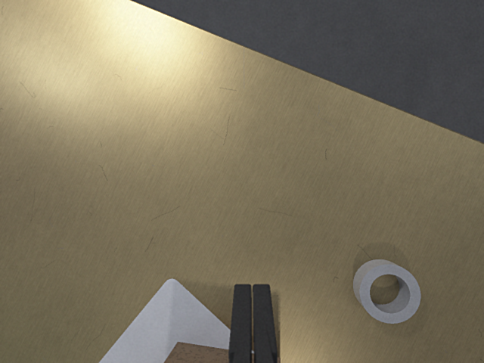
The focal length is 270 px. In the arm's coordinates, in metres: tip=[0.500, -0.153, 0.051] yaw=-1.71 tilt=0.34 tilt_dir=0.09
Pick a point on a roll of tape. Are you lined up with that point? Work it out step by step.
Roll of tape: pixel (399, 304)
Going straight down, the gripper lands at: (261, 250)
Gap right in the image ~ 0.119 m
Gap up in the image ~ -0.042 m
Image right, in the arm's axes = (cos(yaw), sin(yaw)) = (cos(-1.71), sin(-1.71)) = (-0.139, -0.990)
Image up, in the arm's axes = (-sin(yaw), cos(yaw)) = (0.990, -0.139)
Move = gap right * image right + gap up * image up = 0.119 * (-0.139, -0.990) + (-0.042) * (0.990, -0.139) = (-0.058, -0.112) m
New position = tip + move = (0.500, -0.153) + (-0.058, -0.112) = (0.442, -0.265) m
Length of the move = sqrt((-0.058)**2 + (-0.112)**2) = 0.126 m
Lined up (within 0.02 m)? 0.126 >= 0.02, so no
